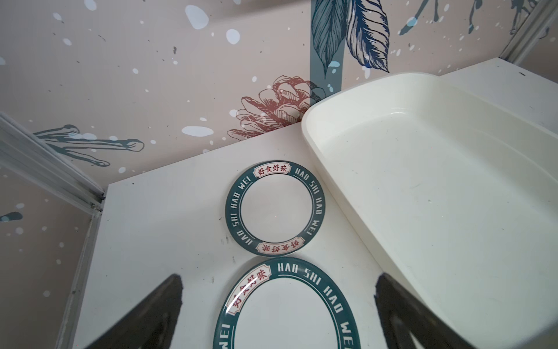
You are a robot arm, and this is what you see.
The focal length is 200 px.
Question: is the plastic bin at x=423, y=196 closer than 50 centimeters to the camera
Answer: yes

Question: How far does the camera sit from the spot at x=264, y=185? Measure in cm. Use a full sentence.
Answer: In camera coordinates, the spot at x=264, y=185 has a depth of 39.0 centimeters.

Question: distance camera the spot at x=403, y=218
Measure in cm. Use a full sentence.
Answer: The distance from the camera to the spot at x=403, y=218 comes out to 32.5 centimeters.

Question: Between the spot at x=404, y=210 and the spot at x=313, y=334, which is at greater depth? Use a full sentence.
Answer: Of the pair the spot at x=404, y=210 and the spot at x=313, y=334, the one farther out is the spot at x=404, y=210.

